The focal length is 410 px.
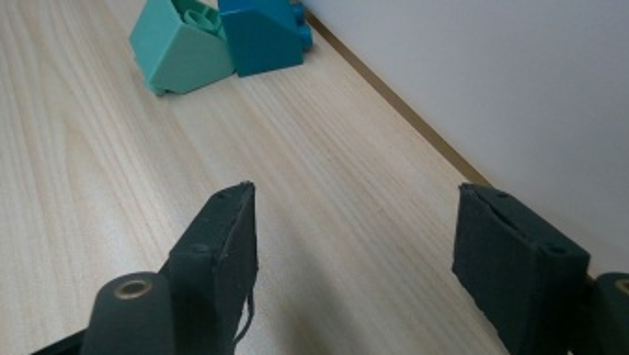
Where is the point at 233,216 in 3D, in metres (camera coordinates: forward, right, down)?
(0.077, -0.015, 0.007)

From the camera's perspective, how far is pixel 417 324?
4.64 inches

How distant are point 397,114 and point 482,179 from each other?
0.041 metres

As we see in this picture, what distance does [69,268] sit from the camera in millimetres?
135

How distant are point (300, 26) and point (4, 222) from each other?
13.5 cm

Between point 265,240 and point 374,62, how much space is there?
0.257ft

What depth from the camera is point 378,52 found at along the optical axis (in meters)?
0.149

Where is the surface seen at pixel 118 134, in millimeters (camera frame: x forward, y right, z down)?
(164, -79, -17)

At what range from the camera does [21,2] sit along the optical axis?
8.46 inches

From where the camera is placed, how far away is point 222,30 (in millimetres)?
178

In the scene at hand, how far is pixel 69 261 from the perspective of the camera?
0.136 meters

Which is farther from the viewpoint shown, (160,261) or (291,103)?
(291,103)

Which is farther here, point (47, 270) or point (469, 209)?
point (47, 270)

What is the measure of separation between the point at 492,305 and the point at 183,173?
11.4 centimetres

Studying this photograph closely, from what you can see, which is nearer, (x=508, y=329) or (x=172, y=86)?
(x=508, y=329)

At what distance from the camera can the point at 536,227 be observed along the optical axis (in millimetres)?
71

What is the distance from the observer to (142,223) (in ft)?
0.464

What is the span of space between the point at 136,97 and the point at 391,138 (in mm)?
109

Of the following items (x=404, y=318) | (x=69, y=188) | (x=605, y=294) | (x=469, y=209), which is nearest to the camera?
(x=605, y=294)

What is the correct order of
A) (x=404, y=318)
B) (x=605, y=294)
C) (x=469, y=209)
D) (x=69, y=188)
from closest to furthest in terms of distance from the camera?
(x=605, y=294) → (x=469, y=209) → (x=404, y=318) → (x=69, y=188)

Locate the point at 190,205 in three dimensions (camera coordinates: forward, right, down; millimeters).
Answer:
(144, -44, 10)

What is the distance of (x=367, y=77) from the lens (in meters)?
0.171
